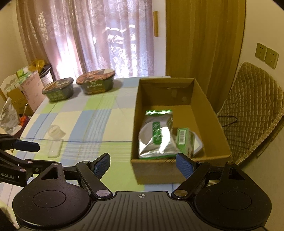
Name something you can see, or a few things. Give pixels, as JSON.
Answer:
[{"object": "box", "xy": [136, 124]}]

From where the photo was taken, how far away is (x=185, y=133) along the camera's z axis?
320 millimetres

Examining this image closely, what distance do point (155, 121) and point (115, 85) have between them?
0.475 metres

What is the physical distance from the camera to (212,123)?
1.052 ft

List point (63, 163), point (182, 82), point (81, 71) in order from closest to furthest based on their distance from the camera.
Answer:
point (63, 163) < point (182, 82) < point (81, 71)

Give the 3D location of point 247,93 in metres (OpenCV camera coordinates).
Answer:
(0.576, -0.162, 0.545)

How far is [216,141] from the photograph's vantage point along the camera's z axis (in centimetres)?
29.8

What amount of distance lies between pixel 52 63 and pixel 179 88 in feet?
5.696

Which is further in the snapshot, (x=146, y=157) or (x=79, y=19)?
(x=79, y=19)

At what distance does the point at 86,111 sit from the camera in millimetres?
559

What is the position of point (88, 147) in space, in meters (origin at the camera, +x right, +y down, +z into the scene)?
(-0.183, 0.085, 0.423)

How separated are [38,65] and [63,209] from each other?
5.993 ft

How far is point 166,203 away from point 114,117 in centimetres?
49.1

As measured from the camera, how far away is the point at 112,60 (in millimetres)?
1487

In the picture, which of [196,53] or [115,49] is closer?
[196,53]

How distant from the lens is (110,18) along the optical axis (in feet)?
3.573

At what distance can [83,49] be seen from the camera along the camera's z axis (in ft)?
4.252

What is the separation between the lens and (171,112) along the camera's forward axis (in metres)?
0.382
